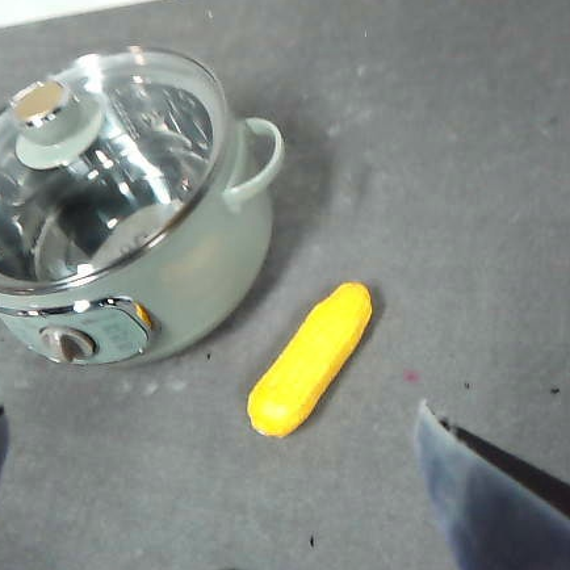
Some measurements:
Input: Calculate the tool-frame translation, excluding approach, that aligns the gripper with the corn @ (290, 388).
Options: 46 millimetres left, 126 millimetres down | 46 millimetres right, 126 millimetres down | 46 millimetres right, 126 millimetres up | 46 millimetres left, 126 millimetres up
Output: 46 millimetres right, 126 millimetres down
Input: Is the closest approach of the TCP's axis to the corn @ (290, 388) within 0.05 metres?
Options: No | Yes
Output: No
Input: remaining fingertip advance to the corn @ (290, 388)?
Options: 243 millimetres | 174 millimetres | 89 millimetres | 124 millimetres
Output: 243 millimetres
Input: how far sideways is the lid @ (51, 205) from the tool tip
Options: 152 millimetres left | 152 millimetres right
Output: 152 millimetres left
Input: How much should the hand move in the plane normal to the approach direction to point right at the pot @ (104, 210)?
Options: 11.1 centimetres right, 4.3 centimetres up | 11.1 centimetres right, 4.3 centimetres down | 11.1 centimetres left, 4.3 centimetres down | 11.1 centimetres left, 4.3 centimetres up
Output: 11.1 centimetres left, 4.3 centimetres down
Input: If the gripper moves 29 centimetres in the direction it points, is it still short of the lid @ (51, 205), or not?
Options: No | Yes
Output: Yes
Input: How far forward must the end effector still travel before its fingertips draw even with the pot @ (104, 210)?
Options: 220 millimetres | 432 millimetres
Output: 432 millimetres
